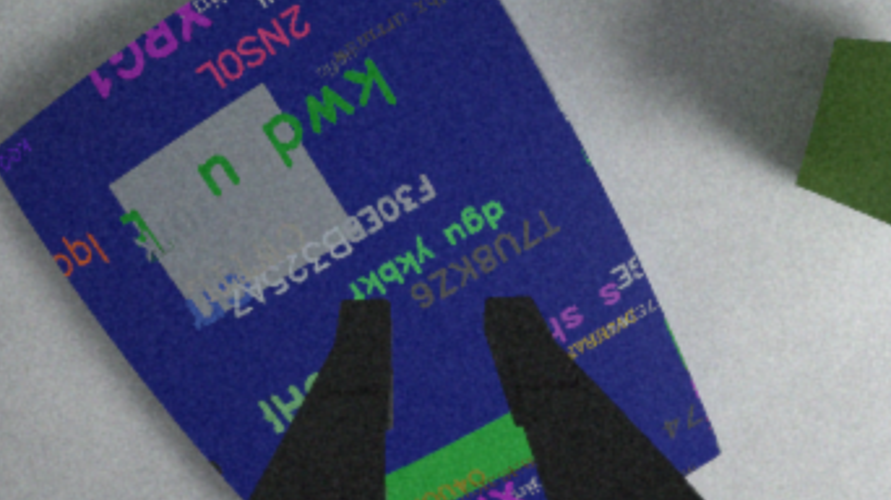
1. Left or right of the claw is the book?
Going by the photo, left.
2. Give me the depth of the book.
It's about 18.4cm away.
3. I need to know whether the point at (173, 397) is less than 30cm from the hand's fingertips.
yes
